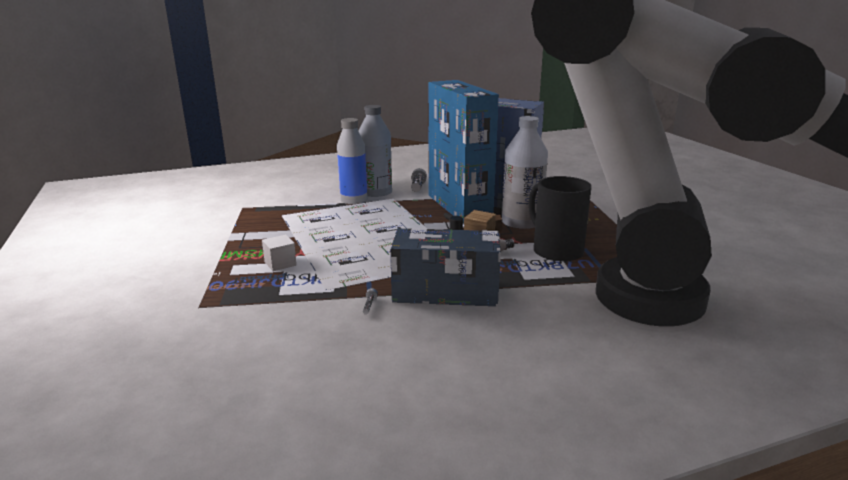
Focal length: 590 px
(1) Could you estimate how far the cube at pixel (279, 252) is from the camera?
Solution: 84.7 cm.
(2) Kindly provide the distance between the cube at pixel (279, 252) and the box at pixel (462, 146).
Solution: 33.8 cm.
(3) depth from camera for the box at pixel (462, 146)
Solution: 96.4 cm.
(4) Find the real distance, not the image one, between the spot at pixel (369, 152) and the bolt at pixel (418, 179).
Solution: 11.4 cm.
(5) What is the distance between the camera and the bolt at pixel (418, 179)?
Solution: 115.6 cm.
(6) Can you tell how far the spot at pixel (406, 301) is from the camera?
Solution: 76.6 cm.
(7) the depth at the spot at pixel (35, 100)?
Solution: 273.8 cm.
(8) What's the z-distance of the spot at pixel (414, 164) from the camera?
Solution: 132.9 cm.
